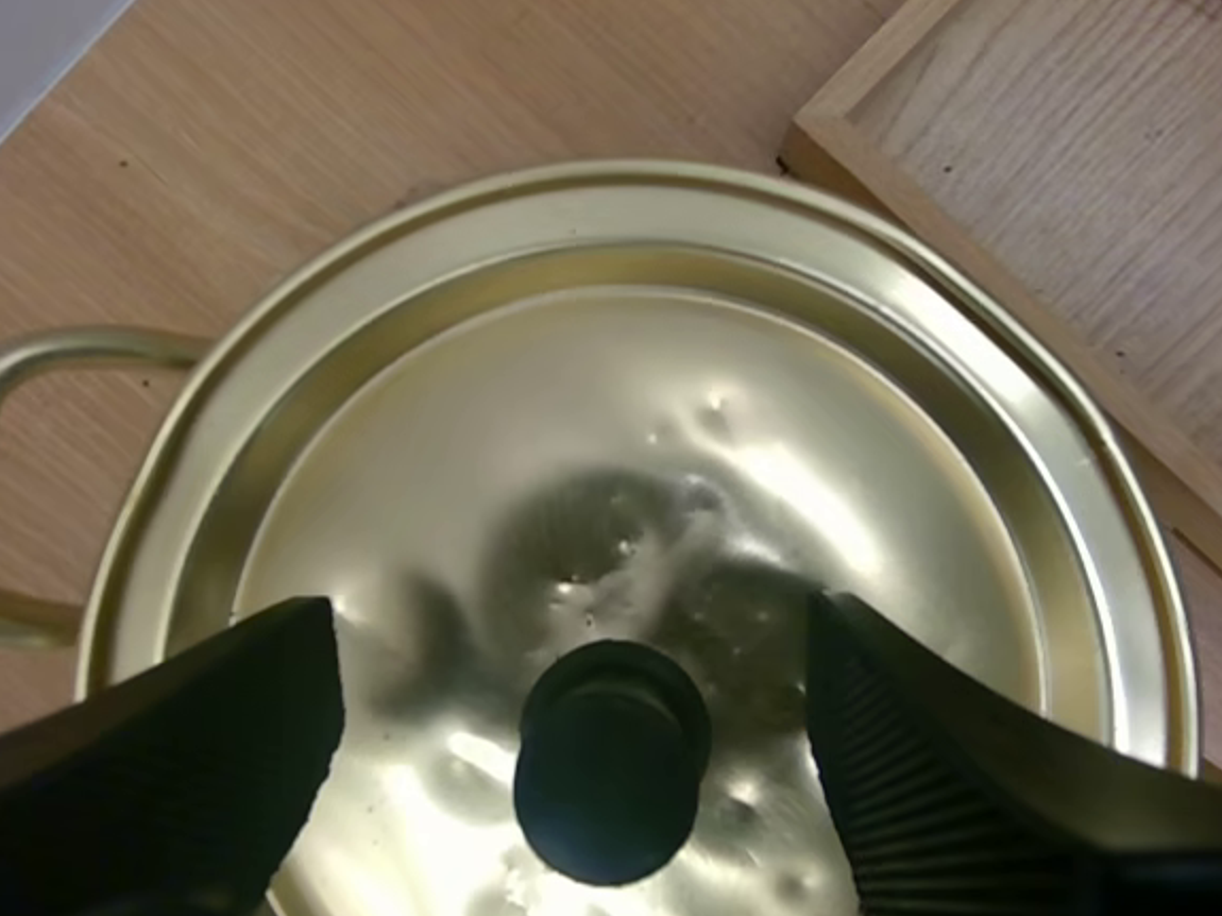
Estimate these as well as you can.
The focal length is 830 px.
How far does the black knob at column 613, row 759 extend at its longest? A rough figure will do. 3 cm.
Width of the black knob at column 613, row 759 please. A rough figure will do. 2 cm.
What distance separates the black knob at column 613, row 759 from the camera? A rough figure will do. 10 cm.
